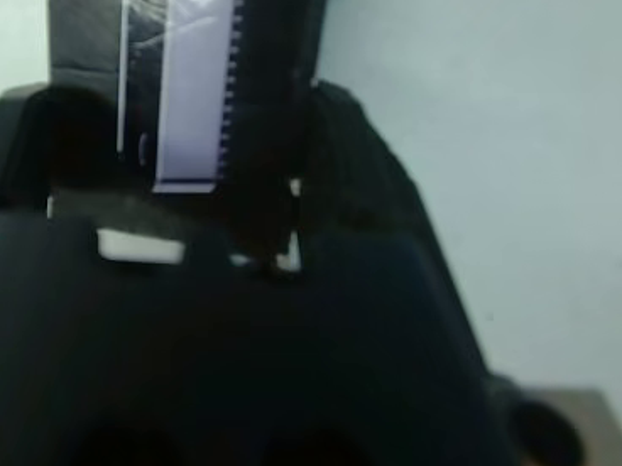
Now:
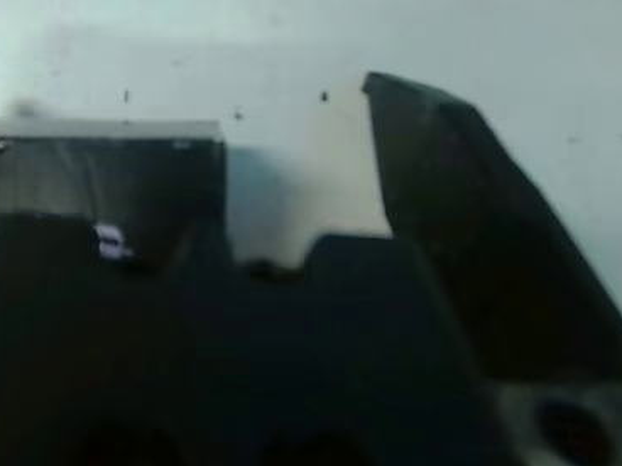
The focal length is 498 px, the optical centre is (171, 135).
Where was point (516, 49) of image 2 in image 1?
out of view
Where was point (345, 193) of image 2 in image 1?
out of view
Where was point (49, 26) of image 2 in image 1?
out of view
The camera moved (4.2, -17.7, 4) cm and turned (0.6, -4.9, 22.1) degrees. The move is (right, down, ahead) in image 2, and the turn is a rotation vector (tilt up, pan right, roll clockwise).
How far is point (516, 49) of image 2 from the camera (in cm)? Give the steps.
Match in image 1: out of view, so can't triangulate
Depth ≈ 12.2 cm
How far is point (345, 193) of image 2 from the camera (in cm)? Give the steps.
Match in image 1: out of view, so can't triangulate
Depth ≈ 12.5 cm
